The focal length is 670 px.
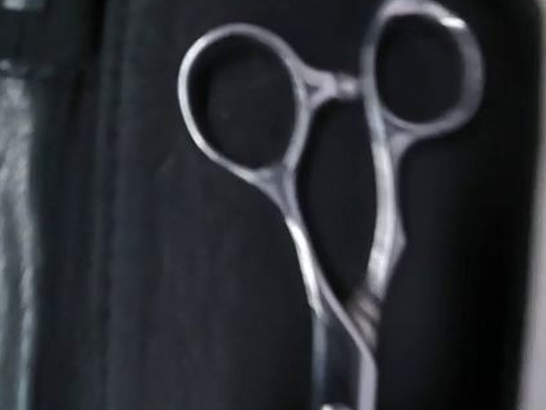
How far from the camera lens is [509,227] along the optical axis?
0.133 metres

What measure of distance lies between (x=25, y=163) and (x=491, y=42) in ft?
0.307

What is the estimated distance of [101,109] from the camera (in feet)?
0.392

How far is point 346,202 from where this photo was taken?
12.3 cm

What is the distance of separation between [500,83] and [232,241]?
63 mm

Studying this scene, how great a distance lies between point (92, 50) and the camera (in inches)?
4.71

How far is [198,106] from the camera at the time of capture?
0.122m

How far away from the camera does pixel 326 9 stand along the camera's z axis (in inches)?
4.88

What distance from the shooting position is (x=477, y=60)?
129mm

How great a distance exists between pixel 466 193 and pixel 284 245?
3.7cm

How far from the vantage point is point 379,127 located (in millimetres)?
124

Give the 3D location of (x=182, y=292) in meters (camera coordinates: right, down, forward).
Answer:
(-0.016, 0.016, 0.120)

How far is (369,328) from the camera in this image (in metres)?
0.122

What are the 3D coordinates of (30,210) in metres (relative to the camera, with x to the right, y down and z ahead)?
(-0.044, 0.001, 0.117)

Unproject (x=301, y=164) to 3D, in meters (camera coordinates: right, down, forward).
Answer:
(0.005, -0.007, 0.123)

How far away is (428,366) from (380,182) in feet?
0.119

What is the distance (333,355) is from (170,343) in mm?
30

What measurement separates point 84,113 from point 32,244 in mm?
25
